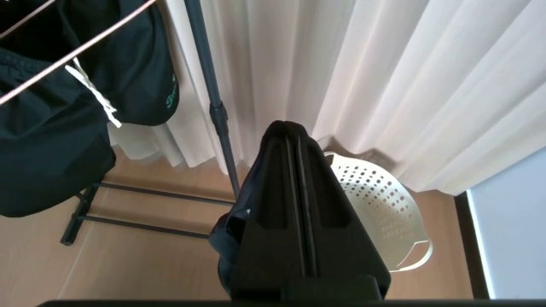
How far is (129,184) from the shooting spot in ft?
4.207

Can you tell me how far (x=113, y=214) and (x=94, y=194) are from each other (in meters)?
0.139

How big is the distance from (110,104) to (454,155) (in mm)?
1100

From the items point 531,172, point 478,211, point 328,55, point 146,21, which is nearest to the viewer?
point 146,21

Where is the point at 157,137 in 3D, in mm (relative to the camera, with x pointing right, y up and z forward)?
(-452, 66, 1111)

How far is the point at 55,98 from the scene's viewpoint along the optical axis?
0.456 m

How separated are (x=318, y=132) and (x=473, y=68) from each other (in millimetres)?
467

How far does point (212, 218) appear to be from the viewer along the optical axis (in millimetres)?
1227

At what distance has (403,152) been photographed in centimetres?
107.8

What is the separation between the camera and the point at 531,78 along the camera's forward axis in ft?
2.252

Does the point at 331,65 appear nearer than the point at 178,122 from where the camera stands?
Yes

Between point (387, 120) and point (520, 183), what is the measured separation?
1.856 feet

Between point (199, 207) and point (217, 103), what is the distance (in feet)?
2.785

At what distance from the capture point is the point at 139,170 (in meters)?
1.320

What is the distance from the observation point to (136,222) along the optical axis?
1.206 meters

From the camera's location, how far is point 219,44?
763 mm

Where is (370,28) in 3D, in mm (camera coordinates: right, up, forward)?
(235, 294, 645)

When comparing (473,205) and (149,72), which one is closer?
(149,72)

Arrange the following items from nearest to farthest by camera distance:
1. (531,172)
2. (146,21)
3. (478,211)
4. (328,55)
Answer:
(146,21) < (328,55) < (531,172) < (478,211)

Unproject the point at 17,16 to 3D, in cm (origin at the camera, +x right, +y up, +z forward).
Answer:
(-37.7, 20.5, 41.2)

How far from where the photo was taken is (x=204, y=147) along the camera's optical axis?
48.45 inches

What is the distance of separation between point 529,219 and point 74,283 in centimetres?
168.6

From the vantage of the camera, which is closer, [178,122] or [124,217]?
[178,122]
